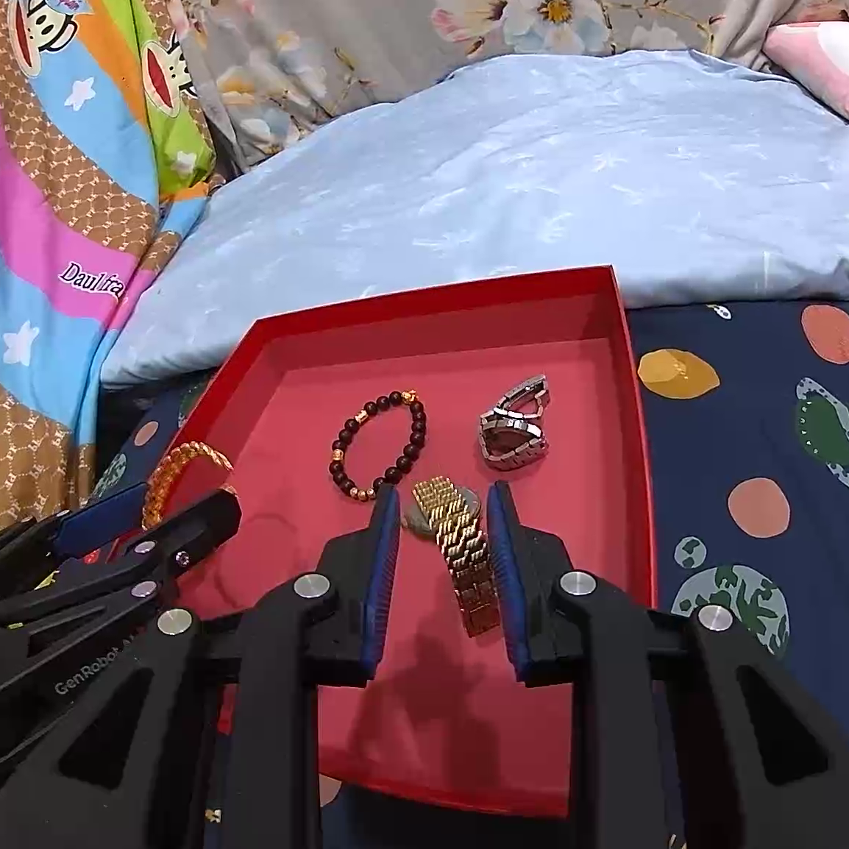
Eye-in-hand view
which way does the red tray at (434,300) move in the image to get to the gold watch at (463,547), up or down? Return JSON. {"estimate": "down"}
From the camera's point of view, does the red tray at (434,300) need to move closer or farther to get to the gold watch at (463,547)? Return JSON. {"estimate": "closer"}
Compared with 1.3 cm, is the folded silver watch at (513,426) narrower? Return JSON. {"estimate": false}
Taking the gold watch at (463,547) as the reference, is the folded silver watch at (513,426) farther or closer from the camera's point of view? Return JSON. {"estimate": "farther"}
